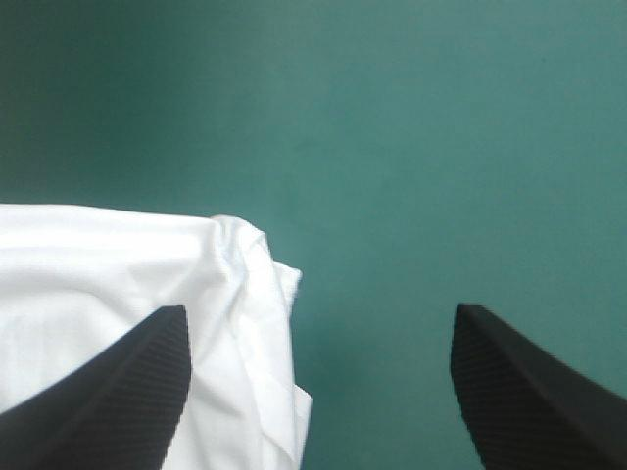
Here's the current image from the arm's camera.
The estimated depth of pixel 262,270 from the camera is 0.294 meters.
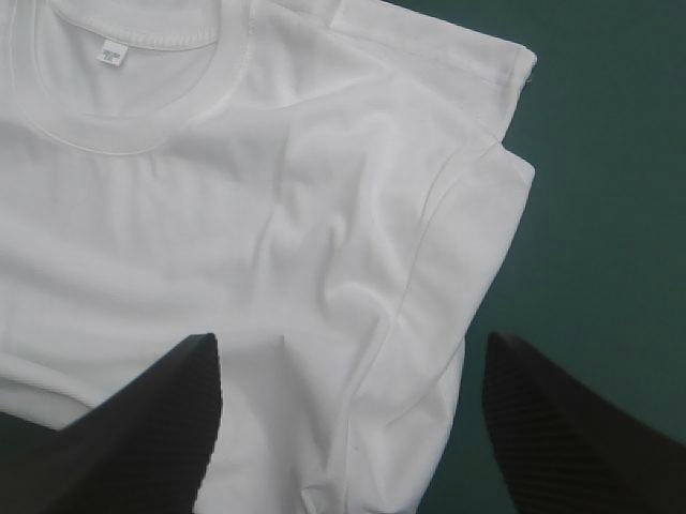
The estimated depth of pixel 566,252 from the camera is 0.293 meters.
